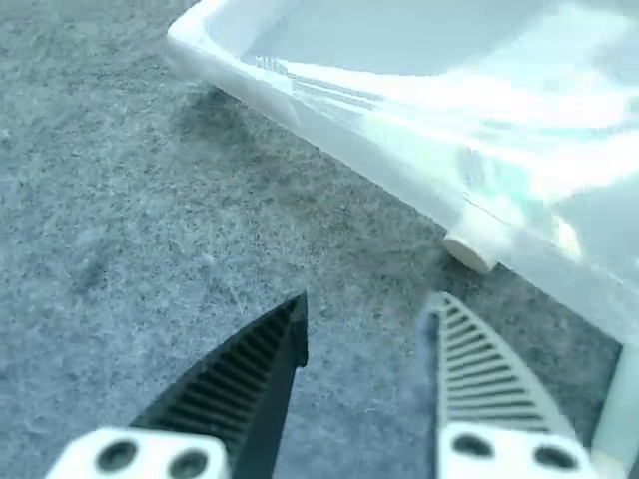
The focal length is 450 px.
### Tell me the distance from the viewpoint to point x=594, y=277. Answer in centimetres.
Approximately 15.9 cm

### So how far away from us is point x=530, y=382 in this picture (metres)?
Approximately 0.087 m

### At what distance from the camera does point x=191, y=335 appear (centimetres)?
Approximately 17.1 cm

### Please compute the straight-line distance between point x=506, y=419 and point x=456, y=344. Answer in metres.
Approximately 0.027 m

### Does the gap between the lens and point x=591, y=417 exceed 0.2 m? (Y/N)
N

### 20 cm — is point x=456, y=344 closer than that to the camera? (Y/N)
Y

